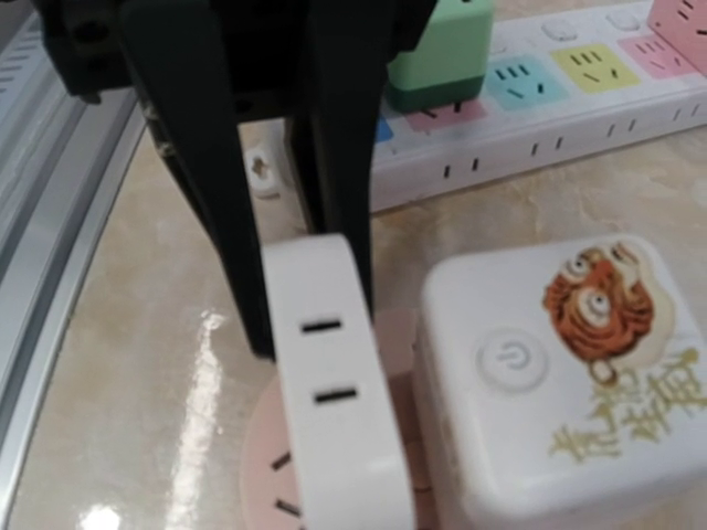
more distant: the power strip seen at 531,122 or point 217,476 ... The power strip seen at 531,122
lens-to-point 229,161 distance ... 111 millimetres
point 137,468 depth (from camera) ... 179 millimetres
point 356,279 distance to camera ... 100 millimetres
spatial distance point 667,474 to the power strip seen at 531,122 ... 169 millimetres
point 22,167/point 667,474 farther from lens ... Point 22,167
